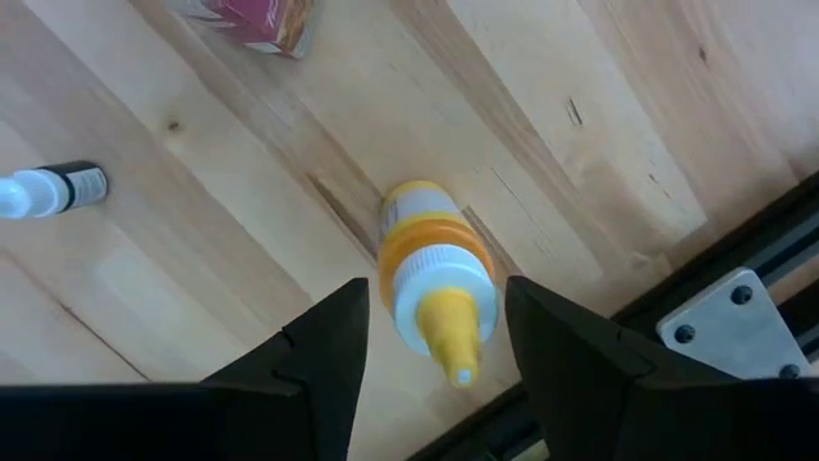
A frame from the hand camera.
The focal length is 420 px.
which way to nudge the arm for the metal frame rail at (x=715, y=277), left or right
Confirmed: right.
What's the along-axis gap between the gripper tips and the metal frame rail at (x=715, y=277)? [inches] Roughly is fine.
3 inches in the pointing direction.
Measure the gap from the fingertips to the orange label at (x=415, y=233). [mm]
roughly 22 millimeters
